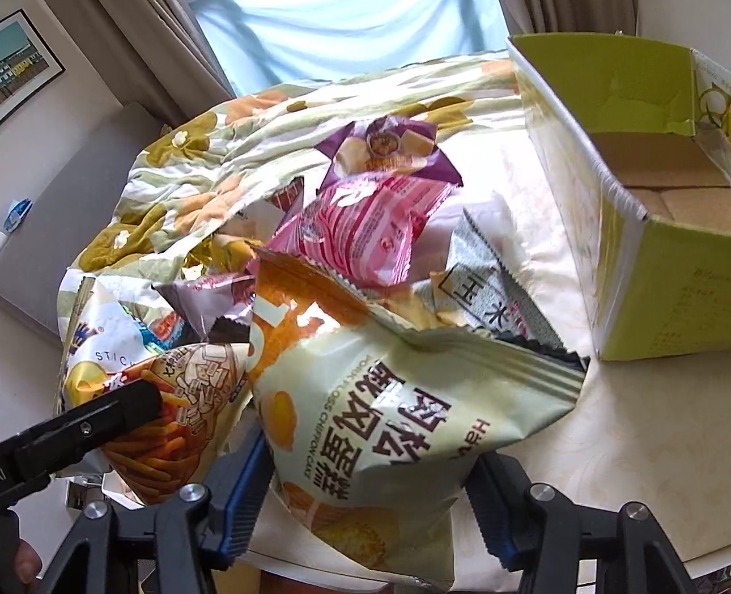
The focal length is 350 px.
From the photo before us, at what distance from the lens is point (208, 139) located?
3.173ft

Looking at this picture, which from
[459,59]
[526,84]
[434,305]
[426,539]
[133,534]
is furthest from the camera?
[459,59]

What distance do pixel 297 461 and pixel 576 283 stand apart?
0.699 ft

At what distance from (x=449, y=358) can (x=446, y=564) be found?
0.271 ft

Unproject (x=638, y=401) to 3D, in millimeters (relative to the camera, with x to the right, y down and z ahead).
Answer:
(161, 55, 151)

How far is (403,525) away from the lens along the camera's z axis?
80 millimetres

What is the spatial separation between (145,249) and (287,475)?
2.997ft

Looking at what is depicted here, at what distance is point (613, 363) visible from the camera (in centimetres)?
16.9

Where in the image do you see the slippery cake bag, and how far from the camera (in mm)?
(392, 431), 68 mm

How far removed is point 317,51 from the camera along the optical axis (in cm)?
114.6

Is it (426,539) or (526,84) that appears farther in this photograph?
(526,84)

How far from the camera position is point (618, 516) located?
0.056m

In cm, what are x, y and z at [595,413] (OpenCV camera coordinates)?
(13.2, 6.2, 15.9)

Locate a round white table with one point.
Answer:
[664,448]

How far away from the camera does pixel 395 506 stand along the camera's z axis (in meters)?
0.076

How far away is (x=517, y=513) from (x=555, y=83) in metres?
0.359

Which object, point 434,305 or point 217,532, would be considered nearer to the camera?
point 217,532

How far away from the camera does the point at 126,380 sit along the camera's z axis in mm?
123

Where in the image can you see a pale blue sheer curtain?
(358, 17)

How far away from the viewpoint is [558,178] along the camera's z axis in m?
0.218
